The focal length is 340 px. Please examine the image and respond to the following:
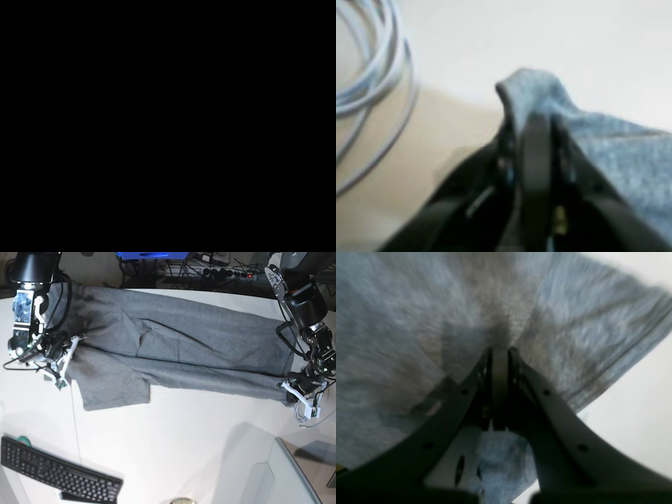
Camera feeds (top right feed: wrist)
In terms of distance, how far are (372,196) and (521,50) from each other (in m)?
0.121

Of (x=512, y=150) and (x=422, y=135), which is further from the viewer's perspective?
(x=422, y=135)

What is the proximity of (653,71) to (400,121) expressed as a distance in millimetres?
150

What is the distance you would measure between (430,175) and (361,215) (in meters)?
0.046

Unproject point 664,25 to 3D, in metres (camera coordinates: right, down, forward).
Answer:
(0.094, -0.058, 0.194)

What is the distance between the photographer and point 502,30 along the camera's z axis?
0.681 ft

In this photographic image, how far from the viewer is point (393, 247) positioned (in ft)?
0.221

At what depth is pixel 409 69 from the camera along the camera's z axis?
0.695 feet

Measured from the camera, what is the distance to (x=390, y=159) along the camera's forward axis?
0.202 m

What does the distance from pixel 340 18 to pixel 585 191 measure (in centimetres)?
20.5

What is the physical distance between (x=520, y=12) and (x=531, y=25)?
0.43 inches

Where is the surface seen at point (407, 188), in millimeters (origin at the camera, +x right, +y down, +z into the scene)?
(-55, 37, 196)

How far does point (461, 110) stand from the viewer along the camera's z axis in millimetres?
201

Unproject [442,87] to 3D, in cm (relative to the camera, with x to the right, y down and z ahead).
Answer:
(-3.6, -2.2, 20.6)

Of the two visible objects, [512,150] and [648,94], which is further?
[648,94]

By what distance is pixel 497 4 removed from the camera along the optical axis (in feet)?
0.695

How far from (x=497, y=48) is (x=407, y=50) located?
56mm

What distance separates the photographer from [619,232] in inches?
2.61

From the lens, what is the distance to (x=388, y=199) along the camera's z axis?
19.7cm

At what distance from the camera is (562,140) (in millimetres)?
105
